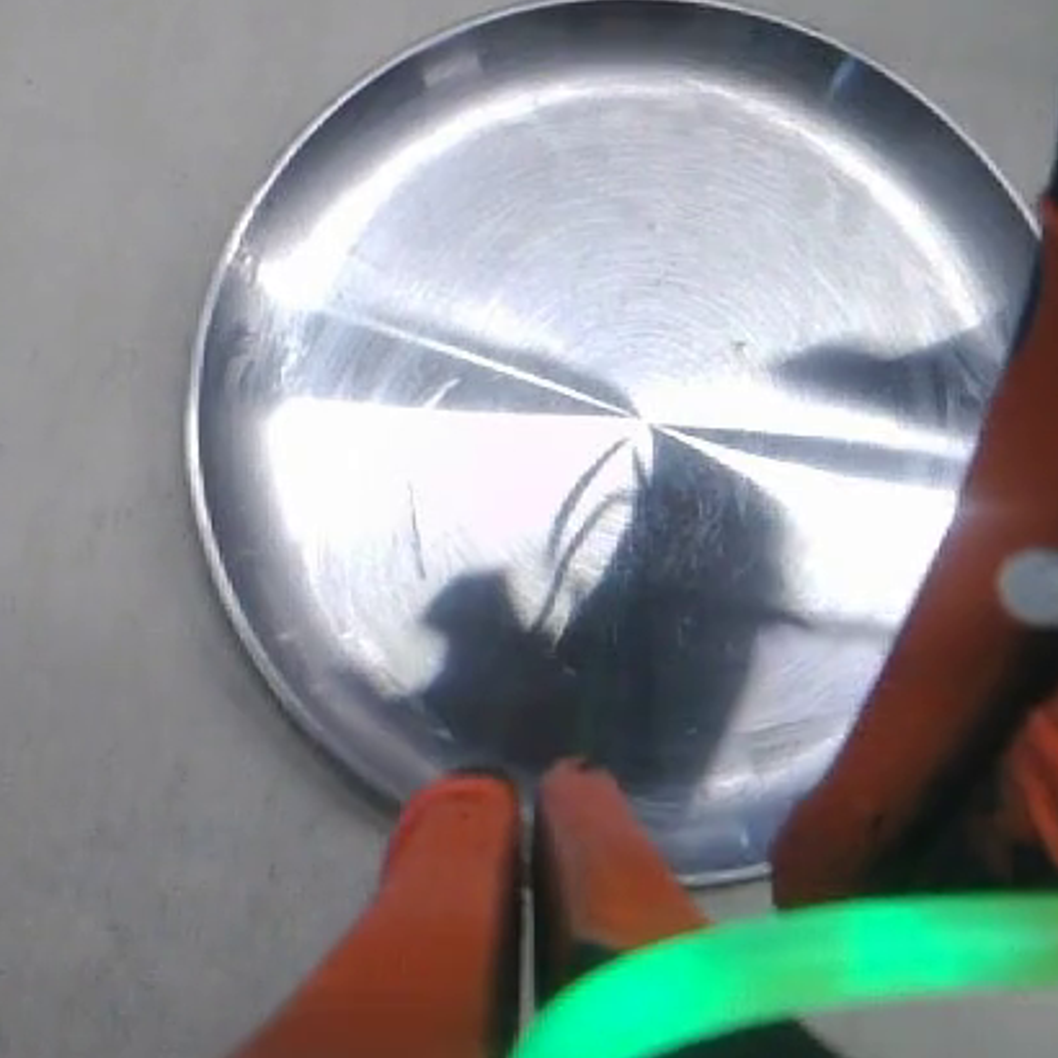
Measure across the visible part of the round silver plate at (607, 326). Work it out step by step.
Real span: about 23.8 cm
Edge pixels: (459, 766), (712, 7)
Apparent span = sqrt((712 - 459)^2 + (766 - 7)^2) = 800 px
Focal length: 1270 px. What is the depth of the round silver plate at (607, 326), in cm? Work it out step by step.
Depth = focal length * real span / apparent span = 1270 * 23.8 / 800 = 37.8 cm
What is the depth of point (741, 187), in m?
0.391
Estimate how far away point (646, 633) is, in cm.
36.6
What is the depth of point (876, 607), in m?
0.371
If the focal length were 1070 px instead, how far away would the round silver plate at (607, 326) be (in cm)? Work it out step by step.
Depth = focal length * real span / apparent span = 1070 * 23.8 / 800 = 31.8 cm
